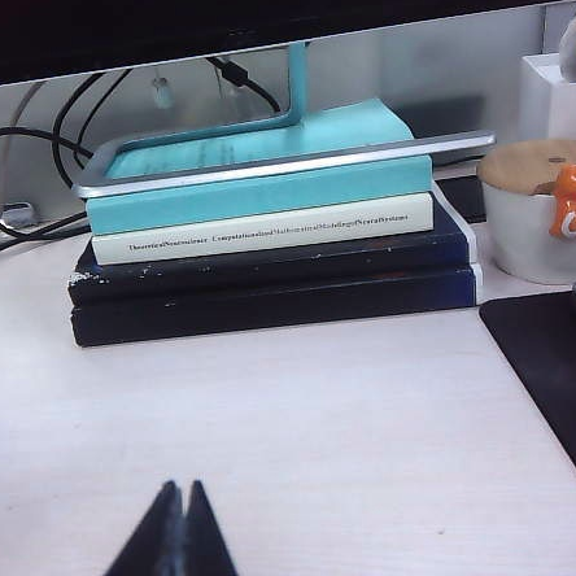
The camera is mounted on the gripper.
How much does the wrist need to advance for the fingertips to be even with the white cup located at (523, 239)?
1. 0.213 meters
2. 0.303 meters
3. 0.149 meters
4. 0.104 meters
2
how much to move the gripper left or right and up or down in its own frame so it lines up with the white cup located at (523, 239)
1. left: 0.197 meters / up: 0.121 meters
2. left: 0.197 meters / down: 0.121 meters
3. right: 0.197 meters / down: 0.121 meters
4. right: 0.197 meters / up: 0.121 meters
3
